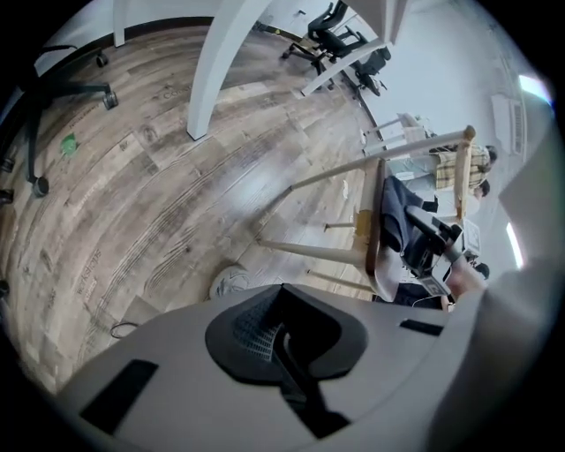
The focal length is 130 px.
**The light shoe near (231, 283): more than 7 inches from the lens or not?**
Yes

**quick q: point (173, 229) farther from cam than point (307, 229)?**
No

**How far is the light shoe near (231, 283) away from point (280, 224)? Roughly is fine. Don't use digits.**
Twelve inches

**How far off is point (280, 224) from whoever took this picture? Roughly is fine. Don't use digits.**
Twenty-three inches

